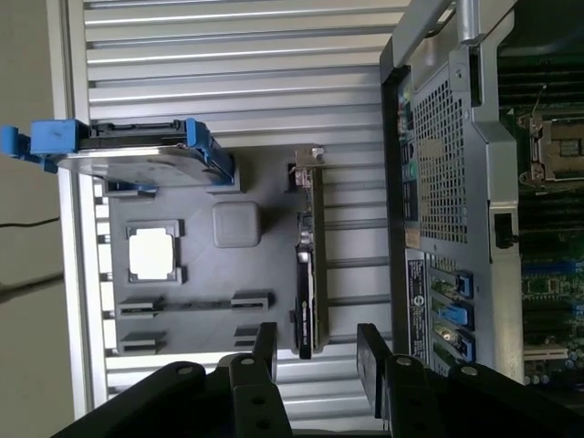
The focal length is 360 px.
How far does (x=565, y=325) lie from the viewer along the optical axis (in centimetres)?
35.1

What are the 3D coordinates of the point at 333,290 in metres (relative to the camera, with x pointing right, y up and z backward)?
(0.042, -0.070, -0.372)

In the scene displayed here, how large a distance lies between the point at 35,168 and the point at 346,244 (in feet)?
4.158

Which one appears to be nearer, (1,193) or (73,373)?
(73,373)

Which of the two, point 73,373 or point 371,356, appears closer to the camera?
point 371,356

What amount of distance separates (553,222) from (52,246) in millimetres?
1372

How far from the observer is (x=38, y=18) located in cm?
119.6

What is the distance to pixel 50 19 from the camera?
0.367 meters

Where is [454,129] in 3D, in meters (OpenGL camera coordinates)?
(0.106, 0.061, -0.235)

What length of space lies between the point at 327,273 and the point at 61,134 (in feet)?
0.845

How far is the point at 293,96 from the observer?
369 mm

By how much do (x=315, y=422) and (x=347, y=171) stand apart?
0.265m

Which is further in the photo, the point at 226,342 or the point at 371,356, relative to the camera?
the point at 226,342

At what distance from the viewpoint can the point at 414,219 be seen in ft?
1.059

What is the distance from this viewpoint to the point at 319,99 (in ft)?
1.210

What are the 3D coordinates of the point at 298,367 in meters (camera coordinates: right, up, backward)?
(0.006, -0.150, -0.374)

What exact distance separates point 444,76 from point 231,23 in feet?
0.765

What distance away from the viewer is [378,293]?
1.221 feet

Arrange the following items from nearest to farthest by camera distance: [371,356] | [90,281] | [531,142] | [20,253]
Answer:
[371,356] → [531,142] → [90,281] → [20,253]

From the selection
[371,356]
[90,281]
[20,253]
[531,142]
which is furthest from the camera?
[20,253]

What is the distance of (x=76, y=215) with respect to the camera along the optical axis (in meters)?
0.371

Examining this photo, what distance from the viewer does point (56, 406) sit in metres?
1.196

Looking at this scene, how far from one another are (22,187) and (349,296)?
1303 millimetres
